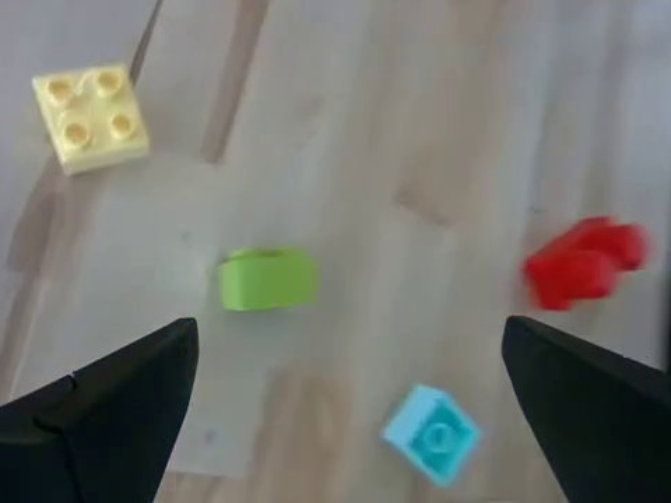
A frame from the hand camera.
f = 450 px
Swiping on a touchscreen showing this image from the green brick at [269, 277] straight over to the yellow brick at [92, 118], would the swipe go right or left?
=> Left
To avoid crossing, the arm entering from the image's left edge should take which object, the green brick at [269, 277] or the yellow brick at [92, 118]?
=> The yellow brick
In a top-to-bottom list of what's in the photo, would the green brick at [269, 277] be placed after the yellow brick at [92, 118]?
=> Yes
